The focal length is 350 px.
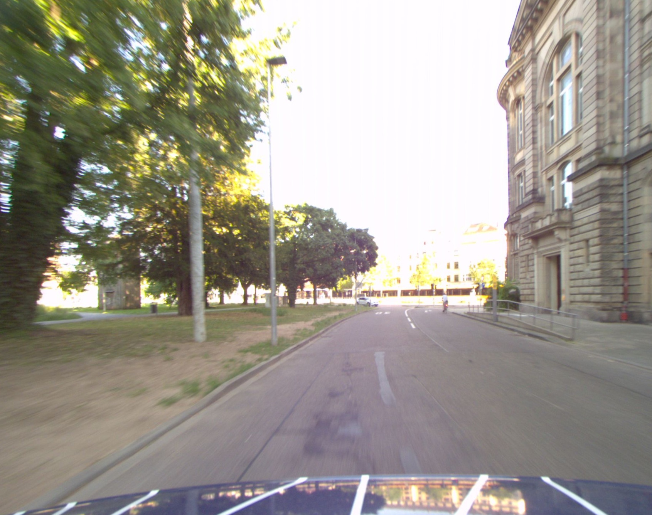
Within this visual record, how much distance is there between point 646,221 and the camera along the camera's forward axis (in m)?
12.5

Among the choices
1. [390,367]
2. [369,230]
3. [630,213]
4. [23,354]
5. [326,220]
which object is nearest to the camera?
[390,367]

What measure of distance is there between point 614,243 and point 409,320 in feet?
37.1

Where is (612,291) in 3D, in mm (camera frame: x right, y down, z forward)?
(11823, 1379, 13110)

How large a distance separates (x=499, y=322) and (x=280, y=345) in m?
11.8

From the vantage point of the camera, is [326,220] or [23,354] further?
[326,220]

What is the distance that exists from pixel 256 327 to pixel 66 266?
25.4 feet

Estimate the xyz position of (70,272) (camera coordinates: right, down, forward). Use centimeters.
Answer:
(-790, 57, 1207)

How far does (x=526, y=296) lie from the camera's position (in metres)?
20.3

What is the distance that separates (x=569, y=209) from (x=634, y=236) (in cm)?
467

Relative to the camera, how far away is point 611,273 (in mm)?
13215

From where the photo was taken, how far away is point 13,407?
541 cm

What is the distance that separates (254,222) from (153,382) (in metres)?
15.7

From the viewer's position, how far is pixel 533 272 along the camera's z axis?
759 inches

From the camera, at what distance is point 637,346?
9.14 metres

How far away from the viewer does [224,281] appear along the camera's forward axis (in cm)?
2167

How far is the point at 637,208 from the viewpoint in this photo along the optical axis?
1284cm

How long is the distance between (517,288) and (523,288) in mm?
2784

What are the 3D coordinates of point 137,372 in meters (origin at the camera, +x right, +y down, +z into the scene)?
(-3.85, 2.41, 7.51)

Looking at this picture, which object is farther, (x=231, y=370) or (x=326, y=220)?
(x=326, y=220)

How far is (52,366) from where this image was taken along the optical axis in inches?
304

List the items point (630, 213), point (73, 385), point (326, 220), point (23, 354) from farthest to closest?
point (326, 220), point (630, 213), point (23, 354), point (73, 385)

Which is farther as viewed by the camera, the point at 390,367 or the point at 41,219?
the point at 41,219
